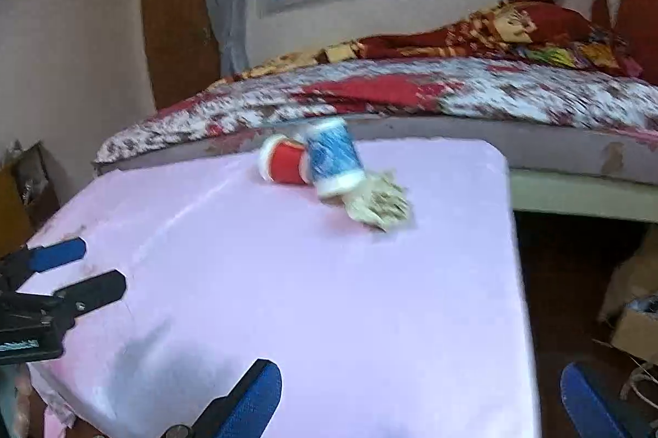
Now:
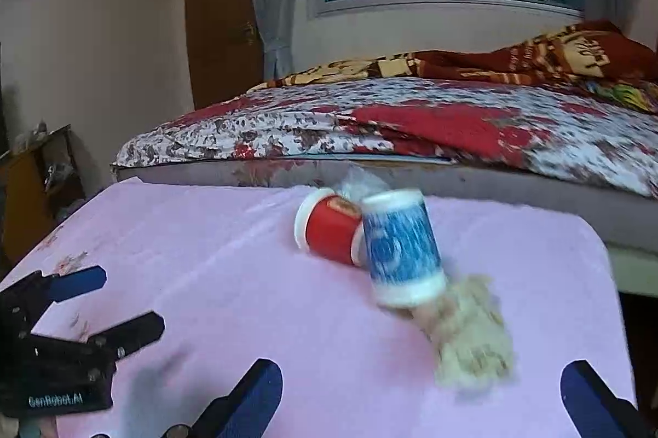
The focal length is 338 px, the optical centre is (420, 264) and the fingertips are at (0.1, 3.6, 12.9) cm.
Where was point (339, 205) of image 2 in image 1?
[290, 143]
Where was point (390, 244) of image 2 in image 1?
[323, 151]
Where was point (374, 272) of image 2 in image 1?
[315, 174]
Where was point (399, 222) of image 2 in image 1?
[328, 137]
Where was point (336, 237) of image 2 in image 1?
[289, 163]
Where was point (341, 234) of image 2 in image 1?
[293, 160]
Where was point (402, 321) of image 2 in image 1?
[337, 207]
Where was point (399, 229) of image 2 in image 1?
[329, 141]
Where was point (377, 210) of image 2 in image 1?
[313, 130]
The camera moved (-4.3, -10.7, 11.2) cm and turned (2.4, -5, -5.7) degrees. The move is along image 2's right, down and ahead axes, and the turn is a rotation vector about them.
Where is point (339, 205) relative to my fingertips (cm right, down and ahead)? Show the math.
Same point in image 1: (290, 143)
Lens distortion: too large to triangulate
Depth by eye ~ 33.5 cm
Right of the camera ~ -8.3 cm
Down from the camera ~ -6.0 cm
Offset = (right, down, depth) - fingertips = (-8.3, -6.0, 33.5) - (0.1, 3.6, 12.9) = (-8.4, -9.6, 20.6) cm
Would closing now pinch that exact spot? no
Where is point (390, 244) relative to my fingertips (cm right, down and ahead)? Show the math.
Same point in image 1: (323, 151)
Lens distortion: too large to triangulate
Depth by eye ~ 26.5 cm
Right of the camera = (x - centre x) * depth / focal length = (390 - 420) * 26.5 / 338 = -2.4 cm
Down from the camera = (y - centre y) * depth / focal length = (244 - 264) * 26.5 / 338 = -1.6 cm
Offset = (right, down, depth) - fingertips = (-2.4, -1.6, 26.5) - (0.1, 3.6, 12.9) = (-2.5, -5.2, 13.6) cm
Would closing now pinch that exact spot? no
